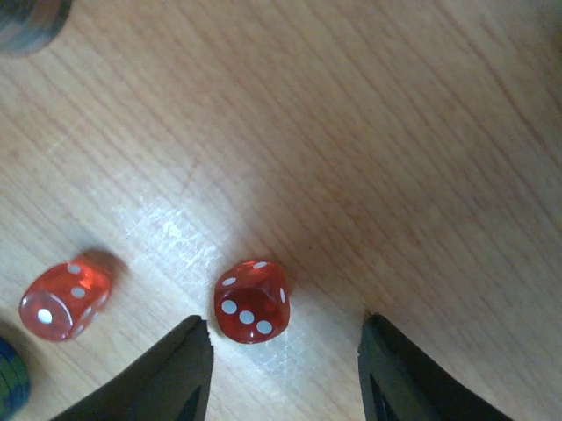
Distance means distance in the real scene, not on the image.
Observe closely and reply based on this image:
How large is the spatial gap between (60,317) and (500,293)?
115 millimetres

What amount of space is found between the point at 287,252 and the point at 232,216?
1.8cm

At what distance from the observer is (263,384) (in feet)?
0.344

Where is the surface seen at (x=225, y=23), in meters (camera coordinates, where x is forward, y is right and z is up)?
(0.080, -0.013, 0.044)

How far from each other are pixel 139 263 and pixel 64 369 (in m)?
0.051

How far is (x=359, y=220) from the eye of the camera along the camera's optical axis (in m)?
0.088

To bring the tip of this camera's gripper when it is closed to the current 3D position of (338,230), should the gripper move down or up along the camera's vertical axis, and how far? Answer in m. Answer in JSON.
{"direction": "up", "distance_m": 0.029}

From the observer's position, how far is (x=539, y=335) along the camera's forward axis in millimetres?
90

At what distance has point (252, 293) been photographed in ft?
0.264

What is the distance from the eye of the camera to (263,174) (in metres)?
0.088

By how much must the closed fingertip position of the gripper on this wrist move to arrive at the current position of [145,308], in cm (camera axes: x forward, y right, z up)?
(0.8, -4.2, 0.4)

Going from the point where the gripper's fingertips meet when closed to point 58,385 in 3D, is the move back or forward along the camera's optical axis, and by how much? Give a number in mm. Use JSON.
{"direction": "forward", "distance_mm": 20}

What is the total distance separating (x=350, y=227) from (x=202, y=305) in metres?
0.049

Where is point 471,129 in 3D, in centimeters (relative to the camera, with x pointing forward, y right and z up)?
(7.9, 4.4, 1.9)

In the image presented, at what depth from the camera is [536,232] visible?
83 millimetres

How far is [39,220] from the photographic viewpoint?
0.100 metres

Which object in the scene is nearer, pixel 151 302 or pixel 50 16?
pixel 50 16

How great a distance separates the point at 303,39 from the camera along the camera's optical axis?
7.9 centimetres

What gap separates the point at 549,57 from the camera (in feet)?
0.241

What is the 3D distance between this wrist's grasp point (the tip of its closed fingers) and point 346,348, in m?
0.019

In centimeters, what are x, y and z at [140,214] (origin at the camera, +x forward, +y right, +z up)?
(9.5, -3.9, -0.1)

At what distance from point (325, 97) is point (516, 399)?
0.098 m

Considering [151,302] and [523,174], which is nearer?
[523,174]

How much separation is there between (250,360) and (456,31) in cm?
10.1
